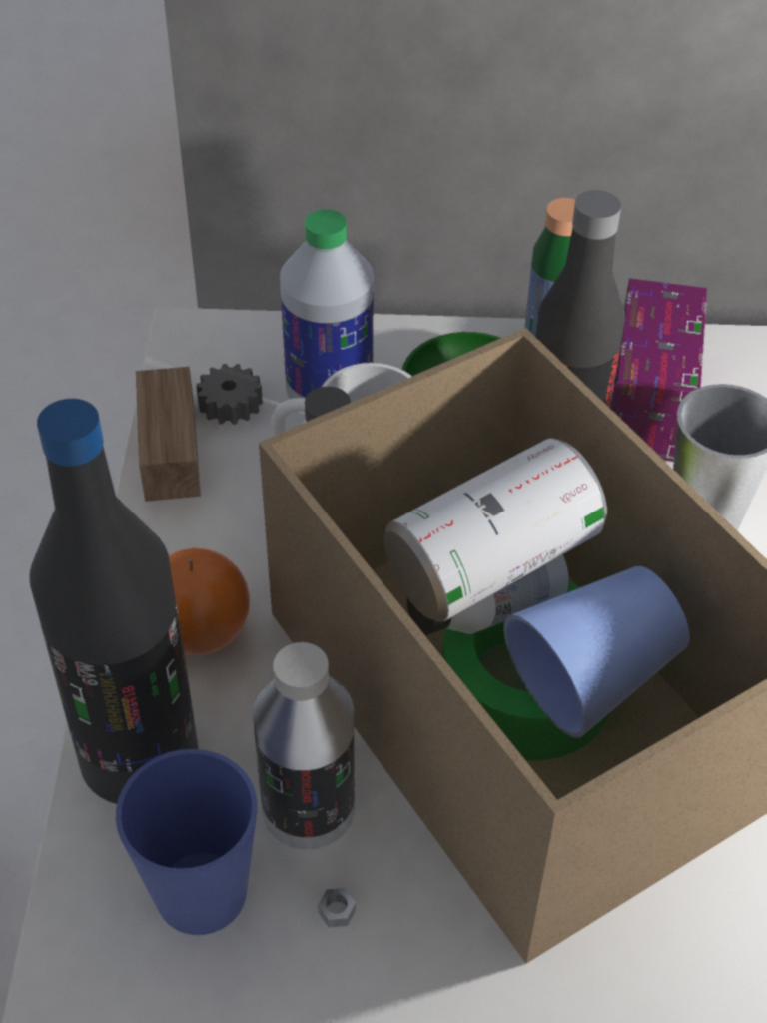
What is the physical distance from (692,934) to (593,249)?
0.43 meters

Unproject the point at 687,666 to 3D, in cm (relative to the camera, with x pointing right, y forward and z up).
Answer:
(19.6, 93.9, -10.0)

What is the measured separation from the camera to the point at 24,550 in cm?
227.1

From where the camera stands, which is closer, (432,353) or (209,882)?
(209,882)

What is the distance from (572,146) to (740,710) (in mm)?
760

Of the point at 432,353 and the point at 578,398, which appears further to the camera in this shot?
the point at 432,353

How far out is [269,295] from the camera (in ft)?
5.00

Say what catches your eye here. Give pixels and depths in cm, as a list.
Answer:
- bottle [107, 611]: 76.7 cm

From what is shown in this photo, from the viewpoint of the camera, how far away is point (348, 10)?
128.0 centimetres

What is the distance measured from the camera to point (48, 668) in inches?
83.58

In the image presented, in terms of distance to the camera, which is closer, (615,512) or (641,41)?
(615,512)

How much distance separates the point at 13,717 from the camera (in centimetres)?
206.6

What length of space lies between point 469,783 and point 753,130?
2.644ft

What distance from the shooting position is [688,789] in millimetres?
799

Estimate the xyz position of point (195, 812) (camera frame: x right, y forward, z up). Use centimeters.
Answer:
(-11.1, 85.6, -17.7)

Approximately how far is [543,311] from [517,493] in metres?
0.21

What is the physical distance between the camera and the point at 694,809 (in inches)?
32.57

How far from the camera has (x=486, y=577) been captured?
84.1 centimetres
